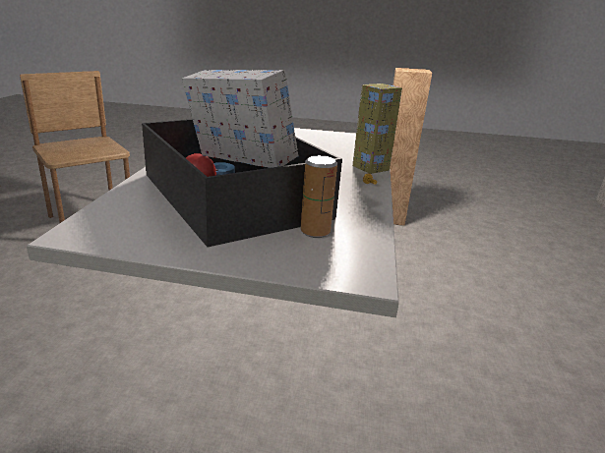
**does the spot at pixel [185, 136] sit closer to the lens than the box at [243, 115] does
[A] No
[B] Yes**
A

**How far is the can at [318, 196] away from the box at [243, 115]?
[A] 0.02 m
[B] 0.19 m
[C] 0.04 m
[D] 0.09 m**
B

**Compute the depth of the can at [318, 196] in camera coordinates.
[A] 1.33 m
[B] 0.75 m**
B

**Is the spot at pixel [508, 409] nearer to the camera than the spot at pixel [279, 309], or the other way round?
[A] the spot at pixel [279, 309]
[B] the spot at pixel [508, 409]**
B

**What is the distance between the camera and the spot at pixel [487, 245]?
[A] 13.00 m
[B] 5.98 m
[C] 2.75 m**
C

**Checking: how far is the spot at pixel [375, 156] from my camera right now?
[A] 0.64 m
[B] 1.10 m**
B

